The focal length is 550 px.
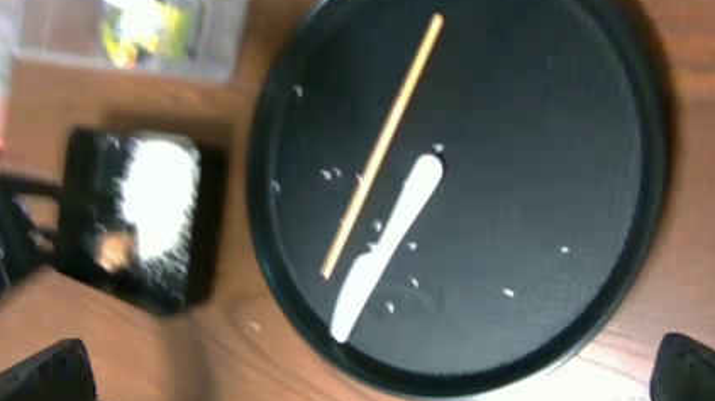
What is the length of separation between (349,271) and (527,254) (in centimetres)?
15.8

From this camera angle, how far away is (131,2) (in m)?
0.647

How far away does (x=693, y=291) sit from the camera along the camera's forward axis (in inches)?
12.98

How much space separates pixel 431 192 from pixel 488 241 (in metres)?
0.061

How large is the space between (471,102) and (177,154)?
35.8cm

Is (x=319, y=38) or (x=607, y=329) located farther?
(x=319, y=38)

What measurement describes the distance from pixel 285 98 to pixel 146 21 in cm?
22.4

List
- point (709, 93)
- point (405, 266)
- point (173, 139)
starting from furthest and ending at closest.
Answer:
1. point (173, 139)
2. point (405, 266)
3. point (709, 93)

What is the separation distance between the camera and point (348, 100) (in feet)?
1.602

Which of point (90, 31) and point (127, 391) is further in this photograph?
point (90, 31)

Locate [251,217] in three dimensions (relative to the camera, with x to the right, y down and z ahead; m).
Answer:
(-0.101, 0.016, 0.531)

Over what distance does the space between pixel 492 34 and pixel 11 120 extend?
2.683ft

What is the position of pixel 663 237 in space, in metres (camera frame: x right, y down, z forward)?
(0.193, 0.023, 0.341)

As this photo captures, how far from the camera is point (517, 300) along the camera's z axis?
39.0 cm

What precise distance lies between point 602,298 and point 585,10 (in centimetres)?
19.3

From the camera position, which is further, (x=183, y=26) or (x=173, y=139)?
(x=173, y=139)

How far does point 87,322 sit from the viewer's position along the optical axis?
2.394 ft

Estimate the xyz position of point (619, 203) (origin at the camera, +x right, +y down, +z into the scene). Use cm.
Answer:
(17.1, 0.2, 35.2)

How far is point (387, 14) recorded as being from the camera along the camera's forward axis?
46.6 centimetres

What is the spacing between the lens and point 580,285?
365mm

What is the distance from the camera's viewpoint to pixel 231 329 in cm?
56.9

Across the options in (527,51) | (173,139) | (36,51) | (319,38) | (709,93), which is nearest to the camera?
(709,93)

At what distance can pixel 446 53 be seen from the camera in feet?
1.417
